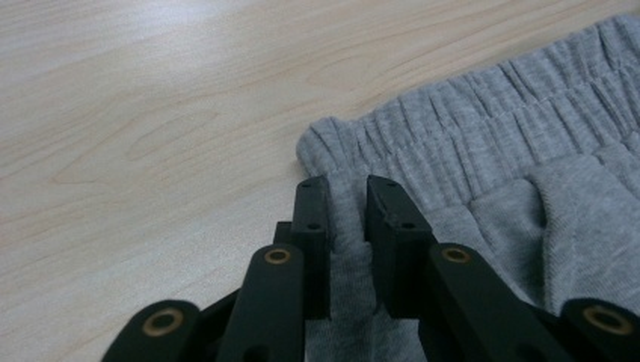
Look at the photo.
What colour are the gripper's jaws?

Black

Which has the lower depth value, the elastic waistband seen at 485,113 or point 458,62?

the elastic waistband seen at 485,113

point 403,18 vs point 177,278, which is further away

point 403,18

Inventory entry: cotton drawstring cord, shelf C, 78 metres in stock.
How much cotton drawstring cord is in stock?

78 metres

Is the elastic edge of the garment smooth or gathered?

Gathered

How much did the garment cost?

The photo can't show what the garment cost.

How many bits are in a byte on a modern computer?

Eight bits

